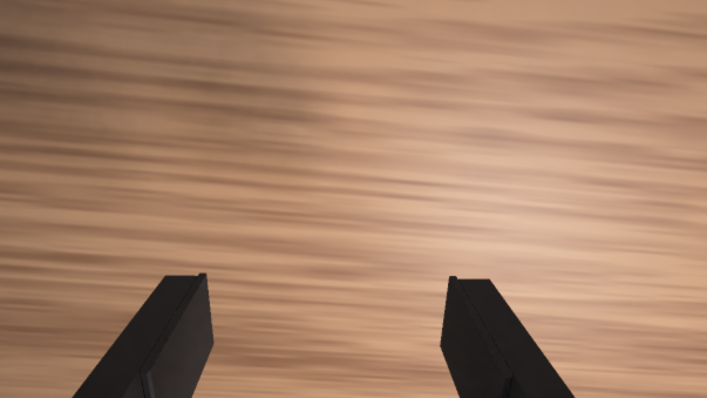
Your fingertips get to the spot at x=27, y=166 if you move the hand 13 centimetres left, 2 centimetres up and 7 centimetres forward.
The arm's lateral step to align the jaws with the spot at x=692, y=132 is 17 centimetres right.
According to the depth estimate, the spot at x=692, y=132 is 17 centimetres from the camera.
